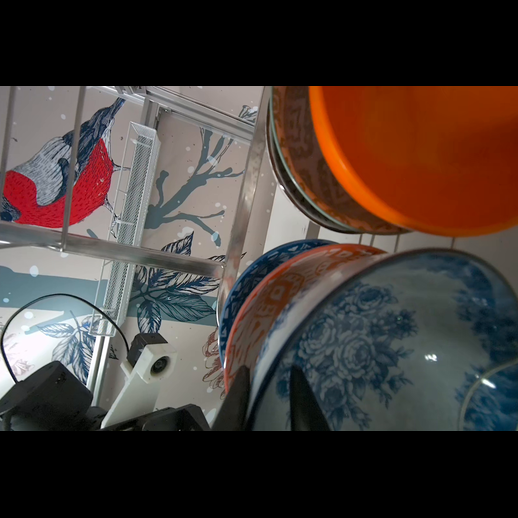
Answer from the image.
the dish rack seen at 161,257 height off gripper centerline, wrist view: Up by 0.007 meters.
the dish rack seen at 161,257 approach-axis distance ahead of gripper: 0.088 meters.
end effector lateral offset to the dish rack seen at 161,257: Left by 0.082 meters.
